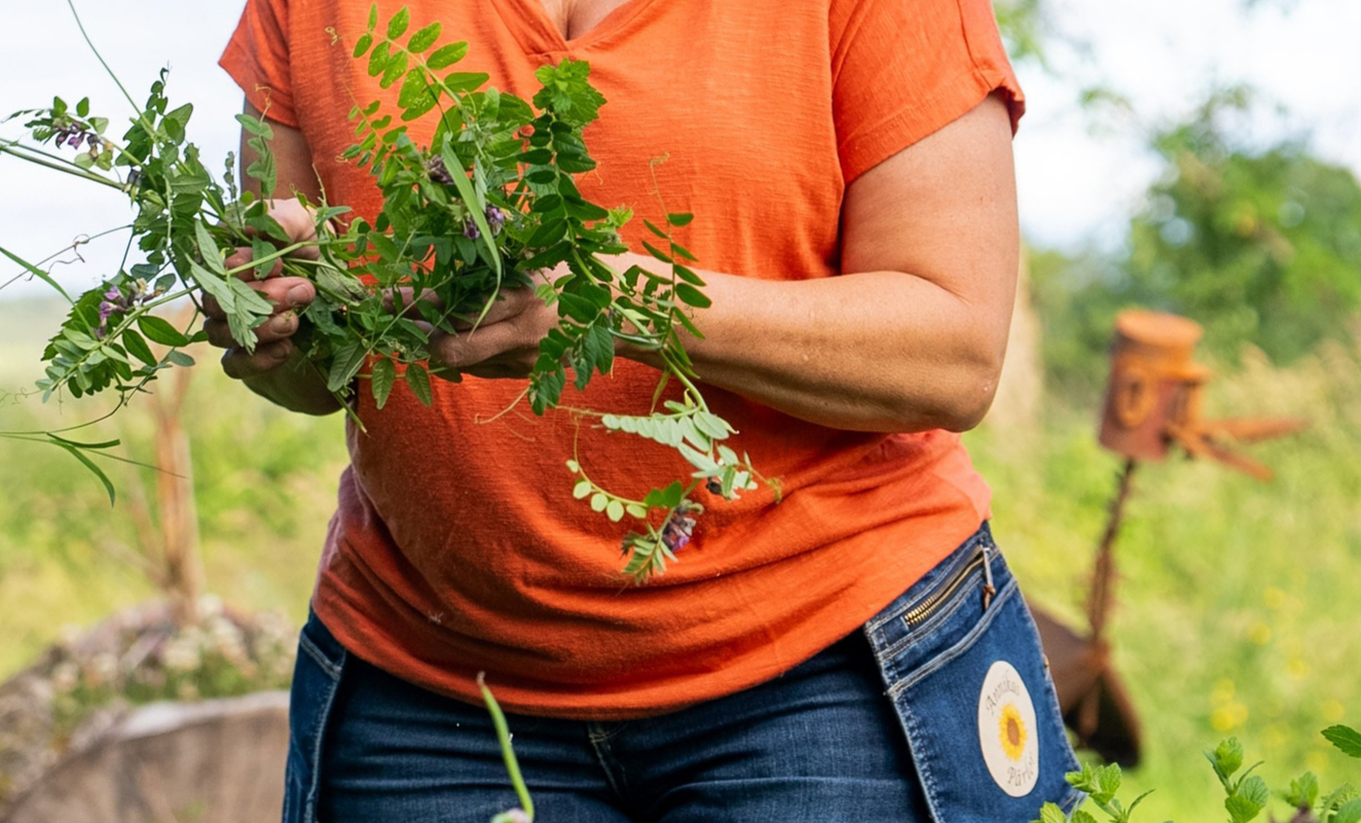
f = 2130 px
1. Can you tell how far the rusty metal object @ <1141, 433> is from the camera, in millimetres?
2983
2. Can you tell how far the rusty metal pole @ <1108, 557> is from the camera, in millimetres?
2862
